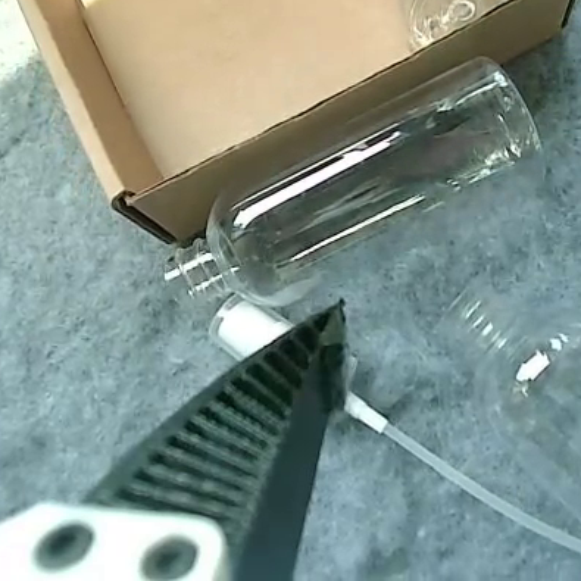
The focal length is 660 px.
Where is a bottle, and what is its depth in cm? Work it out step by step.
Location: (459, 128)
Endpoints: (184, 280), (525, 107)
Size in pixels = √((525 − 184)² + (280 − 107)²) = 382 px
Actual size ≈ 10.9 cm
Depth = focal length × actual size ÷ size in pixels = 660 × 10.9 ÷ 382 = 18.8 cm
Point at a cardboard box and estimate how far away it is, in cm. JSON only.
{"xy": [214, 33], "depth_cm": 24.0}
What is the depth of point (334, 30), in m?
0.234
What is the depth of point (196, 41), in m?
0.240
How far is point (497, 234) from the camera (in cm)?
20.5
